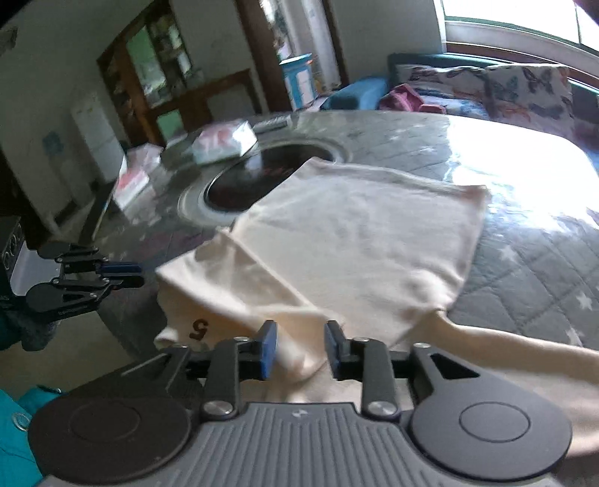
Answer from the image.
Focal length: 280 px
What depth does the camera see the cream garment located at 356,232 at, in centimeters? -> 29.6 cm
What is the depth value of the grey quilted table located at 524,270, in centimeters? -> 20.9 cm
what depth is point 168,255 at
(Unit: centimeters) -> 36.6 cm
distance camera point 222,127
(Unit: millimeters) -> 551 mm
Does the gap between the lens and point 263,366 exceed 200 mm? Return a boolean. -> false
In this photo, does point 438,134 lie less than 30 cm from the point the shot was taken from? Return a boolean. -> false
